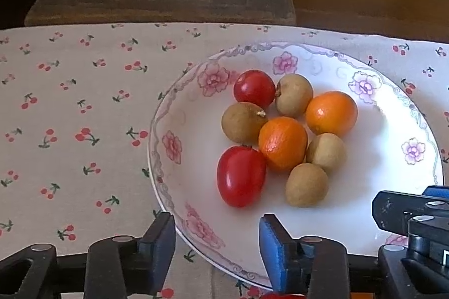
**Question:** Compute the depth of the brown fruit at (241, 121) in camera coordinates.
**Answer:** about 23.9 centimeters

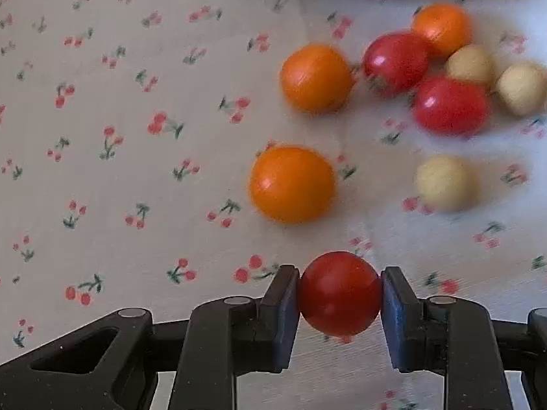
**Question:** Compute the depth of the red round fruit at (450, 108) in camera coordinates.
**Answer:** about 21.9 centimeters

